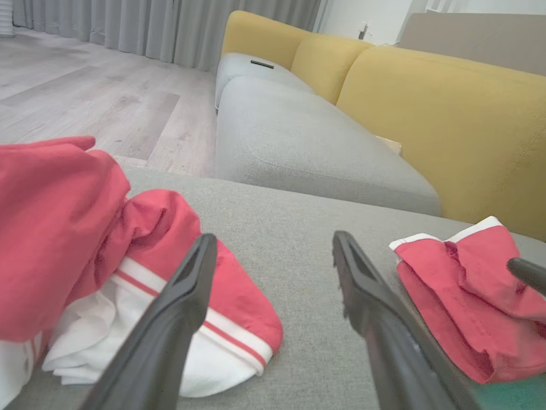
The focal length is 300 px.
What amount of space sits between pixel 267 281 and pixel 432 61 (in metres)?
1.119

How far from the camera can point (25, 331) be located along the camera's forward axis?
0.125 meters

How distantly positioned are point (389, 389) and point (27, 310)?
145 millimetres

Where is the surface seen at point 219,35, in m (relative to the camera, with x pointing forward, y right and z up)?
(3.298, -0.579, 1.841)

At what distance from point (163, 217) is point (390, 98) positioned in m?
1.190

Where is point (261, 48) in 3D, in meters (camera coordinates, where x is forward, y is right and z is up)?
(2.633, -0.100, 1.356)

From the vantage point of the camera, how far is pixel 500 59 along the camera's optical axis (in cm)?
109.4

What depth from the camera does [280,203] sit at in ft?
1.368

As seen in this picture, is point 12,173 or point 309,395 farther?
point 309,395

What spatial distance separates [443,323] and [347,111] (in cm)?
140.7

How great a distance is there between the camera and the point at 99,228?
0.159m

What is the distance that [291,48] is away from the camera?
2.627 meters

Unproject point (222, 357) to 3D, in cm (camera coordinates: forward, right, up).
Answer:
(18.8, -3.2, -9.7)

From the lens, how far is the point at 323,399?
0.623 ft

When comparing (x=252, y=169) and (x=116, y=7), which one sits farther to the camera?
(x=116, y=7)

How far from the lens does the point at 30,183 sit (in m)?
0.135

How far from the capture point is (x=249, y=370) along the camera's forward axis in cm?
18.6

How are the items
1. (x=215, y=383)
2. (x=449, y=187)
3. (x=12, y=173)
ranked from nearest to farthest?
(x=12, y=173) → (x=215, y=383) → (x=449, y=187)

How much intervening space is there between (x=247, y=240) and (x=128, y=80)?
7.760 ft

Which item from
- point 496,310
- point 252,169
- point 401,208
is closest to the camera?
point 496,310

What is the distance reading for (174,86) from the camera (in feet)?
7.861

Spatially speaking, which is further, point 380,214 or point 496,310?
point 380,214

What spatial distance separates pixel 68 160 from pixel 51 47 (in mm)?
3189
